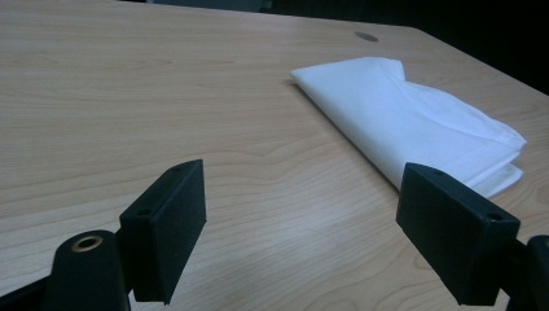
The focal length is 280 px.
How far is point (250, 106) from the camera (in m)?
0.27
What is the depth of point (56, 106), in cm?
21.2
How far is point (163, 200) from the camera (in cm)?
7.1
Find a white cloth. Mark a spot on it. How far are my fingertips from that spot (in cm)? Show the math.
Where the fingertips would meet: at (298, 174), depth ~ 11.4 cm
White cloth: at (404, 121), depth ~ 25.4 cm
Forward = object depth - fingertip depth = 25.4 - 11.4 = 14.0 cm
Right of the fingertips ~ 10.8 cm
Down from the fingertips ~ -3.9 cm
Distance = sqrt(forward**2 + right**2 + down**2) = sqrt(14.0**2 + 10.8**2 + (-3.9)**2) = 18.1 cm
